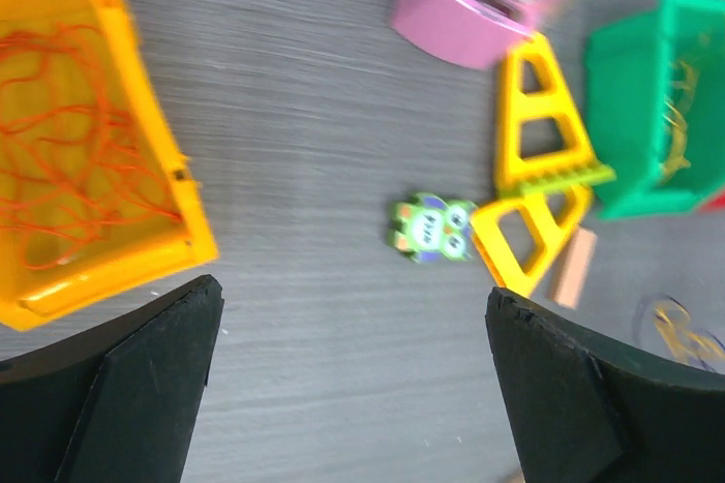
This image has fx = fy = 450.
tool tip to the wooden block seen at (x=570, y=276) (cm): 34.1
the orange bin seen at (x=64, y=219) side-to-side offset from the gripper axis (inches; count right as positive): -7.3
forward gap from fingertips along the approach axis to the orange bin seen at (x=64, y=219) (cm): 10.7
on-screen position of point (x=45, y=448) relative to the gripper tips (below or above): below
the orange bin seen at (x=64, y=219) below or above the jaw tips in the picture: above
